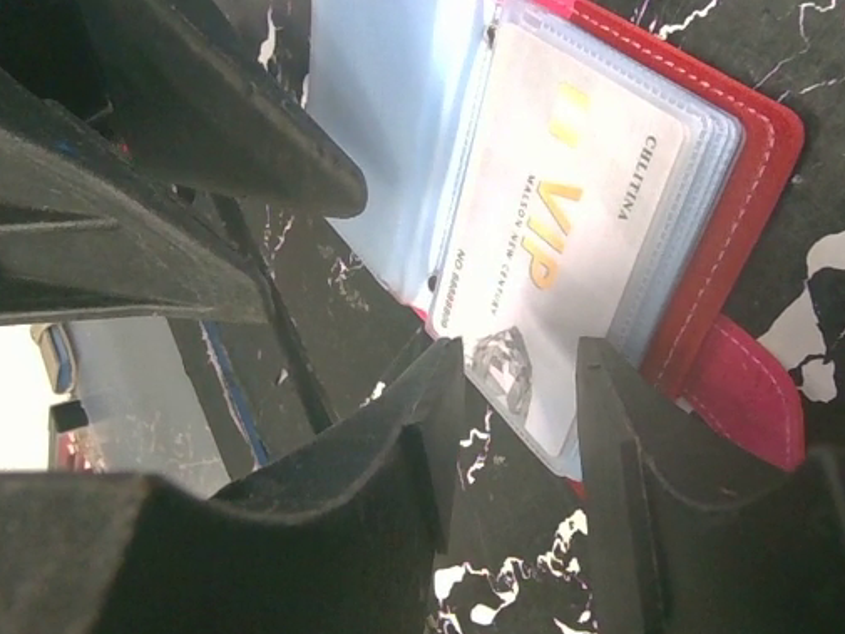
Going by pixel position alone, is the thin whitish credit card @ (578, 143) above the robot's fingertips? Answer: yes
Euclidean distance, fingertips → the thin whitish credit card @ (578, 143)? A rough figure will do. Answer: 4 centimeters
